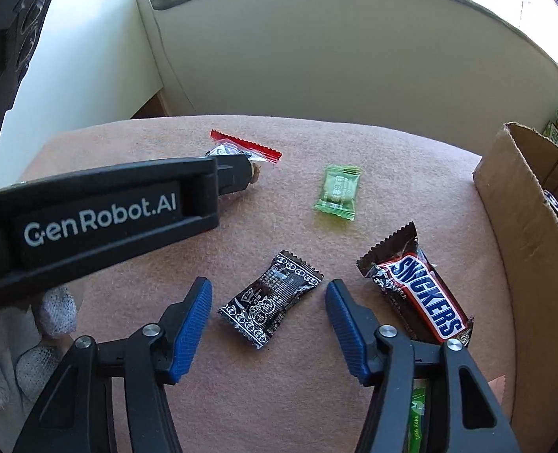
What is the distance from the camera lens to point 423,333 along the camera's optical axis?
0.093 meters

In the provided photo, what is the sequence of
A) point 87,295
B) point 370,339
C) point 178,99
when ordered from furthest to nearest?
point 178,99, point 87,295, point 370,339

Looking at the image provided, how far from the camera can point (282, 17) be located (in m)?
0.375

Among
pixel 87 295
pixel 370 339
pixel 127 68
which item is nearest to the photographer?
pixel 370 339

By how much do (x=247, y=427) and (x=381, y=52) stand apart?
619mm

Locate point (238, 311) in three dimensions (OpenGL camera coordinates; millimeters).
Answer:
(-20, -42, -113)

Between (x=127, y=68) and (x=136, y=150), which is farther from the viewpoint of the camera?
(x=127, y=68)

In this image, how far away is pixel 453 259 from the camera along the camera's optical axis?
0.124 meters

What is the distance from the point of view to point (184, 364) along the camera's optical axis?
7.1 cm

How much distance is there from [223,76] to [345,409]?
2.185 ft

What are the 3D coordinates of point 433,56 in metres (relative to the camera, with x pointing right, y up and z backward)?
(0.355, 0.377, -0.358)

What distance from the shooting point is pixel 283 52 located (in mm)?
450

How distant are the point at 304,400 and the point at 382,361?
0.051 meters

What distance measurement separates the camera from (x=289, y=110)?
585 mm

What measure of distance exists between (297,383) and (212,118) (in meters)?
0.227

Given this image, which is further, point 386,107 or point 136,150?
point 386,107

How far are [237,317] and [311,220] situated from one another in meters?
0.071

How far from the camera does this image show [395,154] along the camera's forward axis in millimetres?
172

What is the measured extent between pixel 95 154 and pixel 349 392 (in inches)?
12.12

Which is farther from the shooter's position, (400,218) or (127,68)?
(127,68)

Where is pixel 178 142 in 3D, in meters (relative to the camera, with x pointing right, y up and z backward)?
(-0.091, 0.076, -0.197)

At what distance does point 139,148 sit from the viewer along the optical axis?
0.198 metres

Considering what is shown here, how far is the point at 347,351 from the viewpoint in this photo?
8.3 cm
